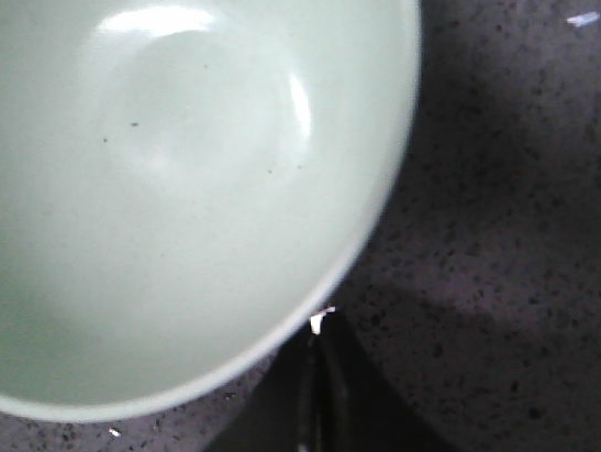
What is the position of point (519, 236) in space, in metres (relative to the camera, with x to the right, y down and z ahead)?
(0.055, 0.003, 0.136)

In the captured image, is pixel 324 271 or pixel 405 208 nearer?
pixel 324 271

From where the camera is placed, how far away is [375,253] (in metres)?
0.145

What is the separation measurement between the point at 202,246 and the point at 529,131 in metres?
0.089

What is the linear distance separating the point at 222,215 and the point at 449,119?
65mm

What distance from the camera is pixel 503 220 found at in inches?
5.41

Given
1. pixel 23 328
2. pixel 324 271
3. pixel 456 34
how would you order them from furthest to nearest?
pixel 456 34, pixel 23 328, pixel 324 271

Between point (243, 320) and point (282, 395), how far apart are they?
0.032m

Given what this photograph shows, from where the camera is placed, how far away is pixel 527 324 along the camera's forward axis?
13.5 cm

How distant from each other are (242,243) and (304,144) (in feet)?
0.098

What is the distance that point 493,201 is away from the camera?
138 mm

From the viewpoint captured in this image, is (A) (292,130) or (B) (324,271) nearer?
(B) (324,271)

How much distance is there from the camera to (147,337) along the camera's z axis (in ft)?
0.392

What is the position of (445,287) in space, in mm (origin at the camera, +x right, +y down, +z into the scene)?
(38, 16, 140)

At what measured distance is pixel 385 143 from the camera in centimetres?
9.3

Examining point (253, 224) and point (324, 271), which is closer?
point (324, 271)

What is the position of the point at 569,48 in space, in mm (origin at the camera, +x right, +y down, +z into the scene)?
(68, -45, 136)

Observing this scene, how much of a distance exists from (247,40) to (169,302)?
2.79 inches

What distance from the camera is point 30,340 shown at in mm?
118

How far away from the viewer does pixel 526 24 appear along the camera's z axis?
13.8 centimetres

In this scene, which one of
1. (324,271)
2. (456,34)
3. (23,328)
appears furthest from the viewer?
(456,34)

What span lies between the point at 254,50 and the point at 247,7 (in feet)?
0.035

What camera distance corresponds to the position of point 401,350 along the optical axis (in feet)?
0.466
